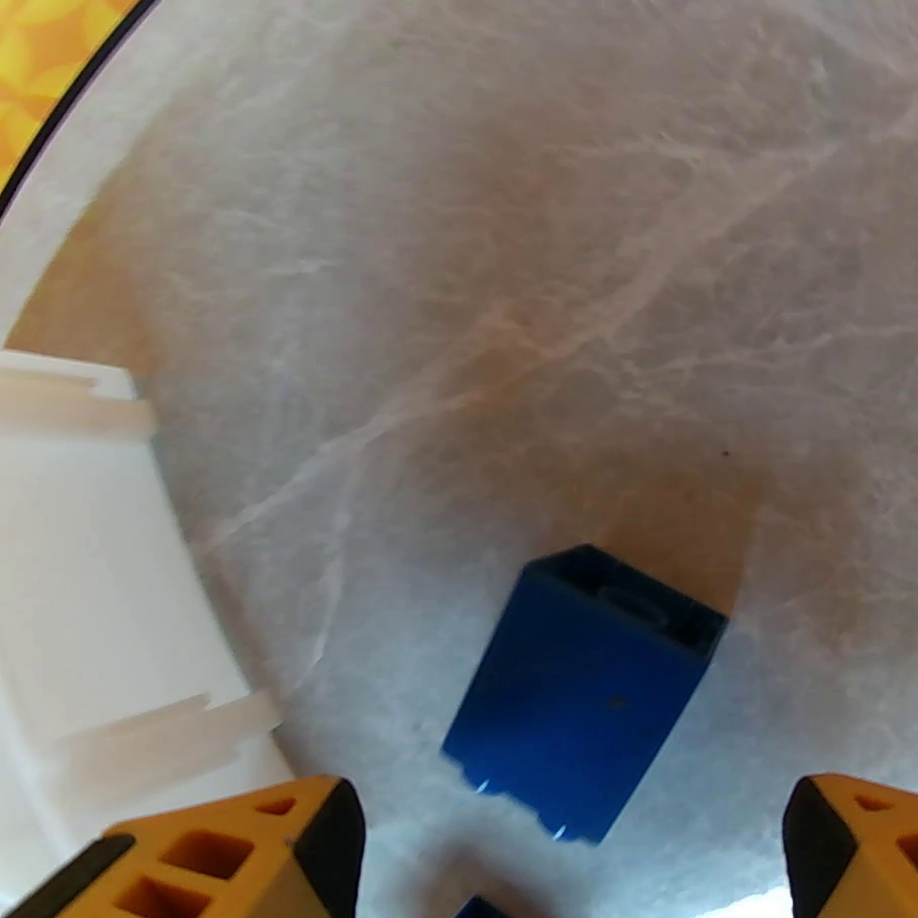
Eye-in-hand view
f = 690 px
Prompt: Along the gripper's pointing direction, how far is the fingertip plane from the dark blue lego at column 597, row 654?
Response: 15 mm

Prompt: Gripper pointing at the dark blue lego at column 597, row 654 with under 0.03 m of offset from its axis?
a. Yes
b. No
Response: a.

